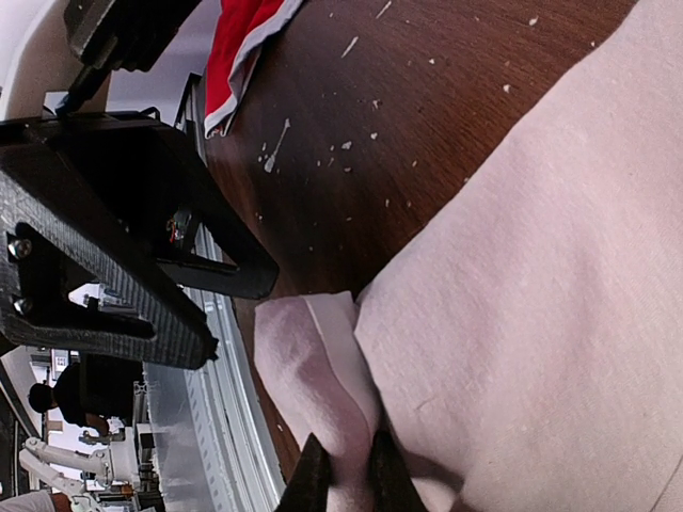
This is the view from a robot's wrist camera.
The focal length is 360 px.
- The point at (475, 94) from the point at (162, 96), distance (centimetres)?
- roughly 57.0 cm
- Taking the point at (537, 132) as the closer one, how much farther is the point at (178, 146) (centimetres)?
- roughly 7.0 cm
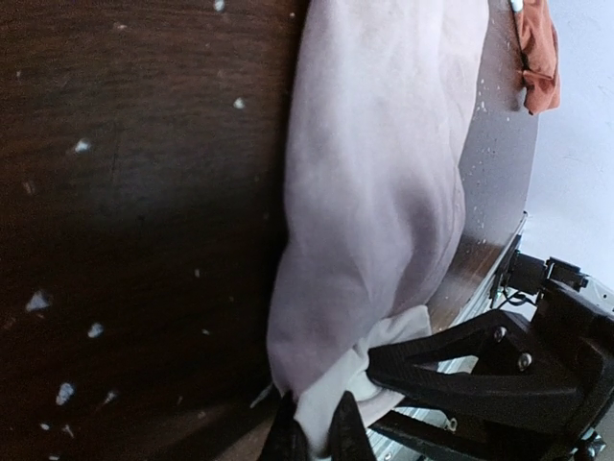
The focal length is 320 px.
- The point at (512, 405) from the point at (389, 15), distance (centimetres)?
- roughly 12.3 cm
